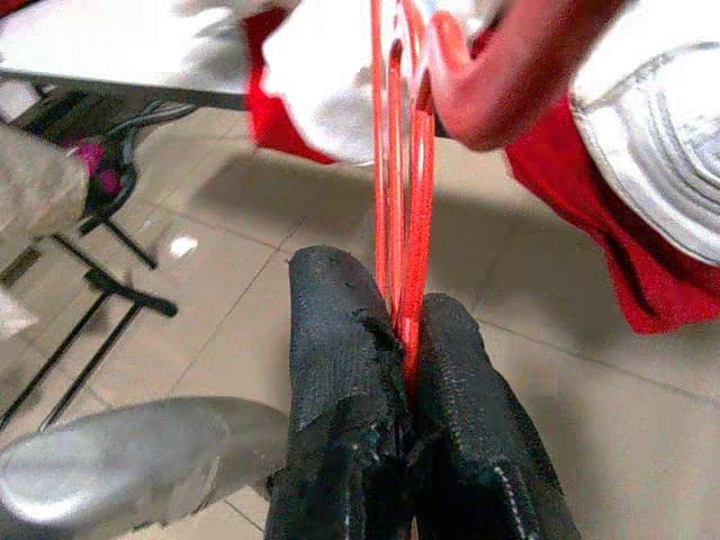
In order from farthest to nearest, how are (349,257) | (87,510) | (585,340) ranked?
1. (585,340)
2. (87,510)
3. (349,257)

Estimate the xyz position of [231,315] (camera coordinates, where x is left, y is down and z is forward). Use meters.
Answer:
(0.326, 0.130, 1.165)

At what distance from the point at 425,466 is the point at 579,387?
0.891 meters

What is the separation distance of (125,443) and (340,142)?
0.299 m

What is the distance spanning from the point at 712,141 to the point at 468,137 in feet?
0.503

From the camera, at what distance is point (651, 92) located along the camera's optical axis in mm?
173

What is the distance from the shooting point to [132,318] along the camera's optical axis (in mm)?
1257

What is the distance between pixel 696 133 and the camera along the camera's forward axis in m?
0.164

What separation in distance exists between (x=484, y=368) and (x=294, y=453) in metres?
0.030

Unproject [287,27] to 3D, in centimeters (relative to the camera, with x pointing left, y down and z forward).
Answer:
(3.9, -13.1, 25.1)

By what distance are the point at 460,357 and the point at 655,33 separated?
17.9cm

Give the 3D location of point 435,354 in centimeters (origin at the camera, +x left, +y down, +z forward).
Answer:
(-1.2, 1.4, 6.9)

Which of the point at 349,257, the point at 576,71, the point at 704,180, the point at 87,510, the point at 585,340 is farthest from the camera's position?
the point at 585,340

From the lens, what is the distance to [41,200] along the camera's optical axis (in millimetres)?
838

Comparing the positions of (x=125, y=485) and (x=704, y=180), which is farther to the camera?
(x=125, y=485)

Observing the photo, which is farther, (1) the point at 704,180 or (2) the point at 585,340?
(2) the point at 585,340

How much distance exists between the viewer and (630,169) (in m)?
0.189

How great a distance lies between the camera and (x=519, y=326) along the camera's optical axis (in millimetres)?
923

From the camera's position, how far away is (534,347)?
0.893m

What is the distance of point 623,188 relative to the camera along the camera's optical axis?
19.4cm

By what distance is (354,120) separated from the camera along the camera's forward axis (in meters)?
0.243

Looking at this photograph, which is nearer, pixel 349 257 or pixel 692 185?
pixel 349 257

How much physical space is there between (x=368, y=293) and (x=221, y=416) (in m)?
0.422
